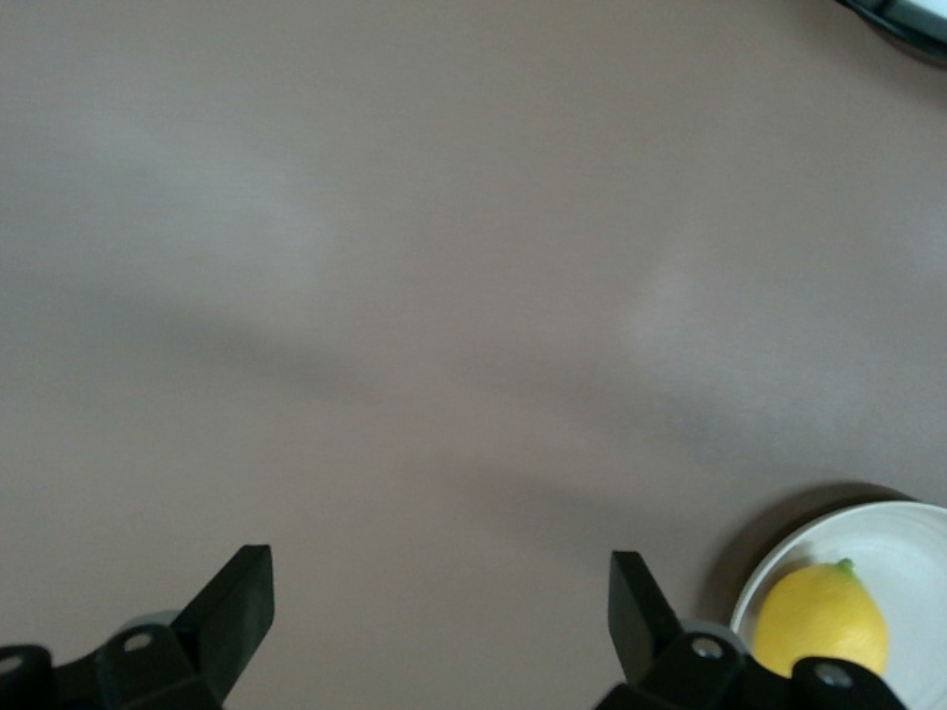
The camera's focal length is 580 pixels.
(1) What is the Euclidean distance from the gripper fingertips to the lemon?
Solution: The lemon sits 26.9 cm from the gripper's fingertips.
